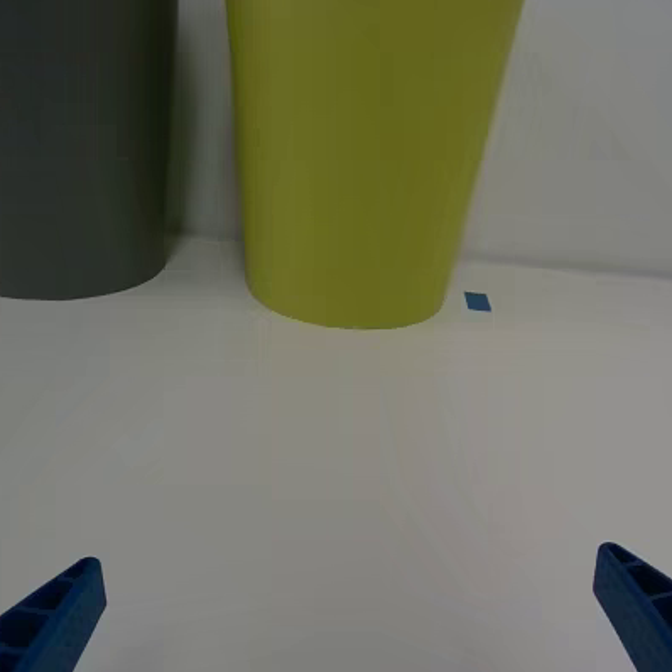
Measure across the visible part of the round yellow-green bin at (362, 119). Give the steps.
True span ~ 16.5 cm
Edges: (236, 126), (481, 149)
Apparent span = sqrt((481 - 236)**2 + (149 - 126)**2) = 246 px
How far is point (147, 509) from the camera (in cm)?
28.9
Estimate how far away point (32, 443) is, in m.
0.322
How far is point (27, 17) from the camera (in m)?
0.368
